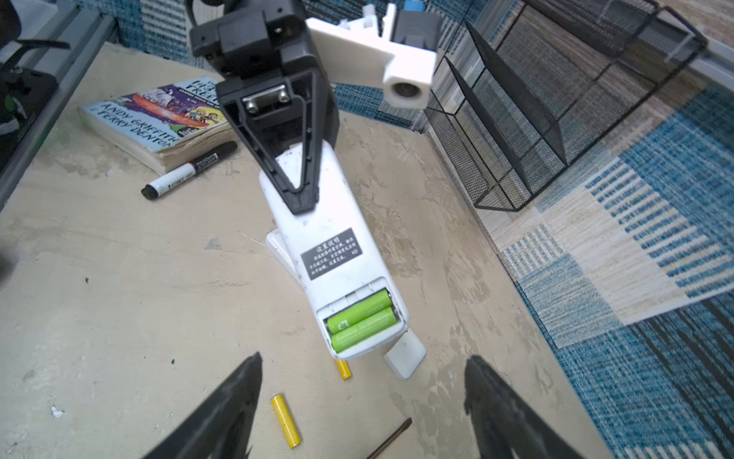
Estimate the true distance between pixel (x=199, y=320) and pixel (x=295, y=235). I need it in mm. Leave out the unit.
Answer: 174
Tell me how far into the scene pixel (x=295, y=235) sits, measured from the camera. I need it in mm. Leave out the unit.
Answer: 168
Judging from the image, how far is pixel (x=611, y=240) from pixel (x=195, y=304) (mm)? Leave out the unit.
Answer: 614
distance camera pixel (x=159, y=125)
I need it in mm. Leave out the unit.
Answer: 340
